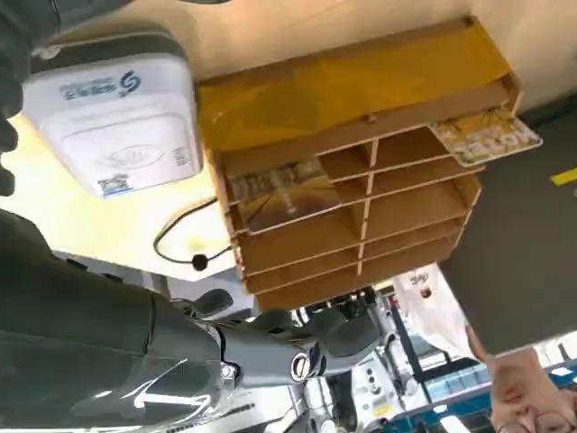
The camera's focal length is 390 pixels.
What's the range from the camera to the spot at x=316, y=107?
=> About 0.244 m.
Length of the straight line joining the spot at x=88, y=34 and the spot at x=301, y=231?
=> Best guess: 0.199 m.
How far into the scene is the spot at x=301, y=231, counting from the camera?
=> It's about 0.320 m away.
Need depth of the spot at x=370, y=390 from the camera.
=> The camera is 1.993 m from the spot at x=370, y=390.
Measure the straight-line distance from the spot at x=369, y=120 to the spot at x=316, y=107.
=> About 0.033 m, straight-line.
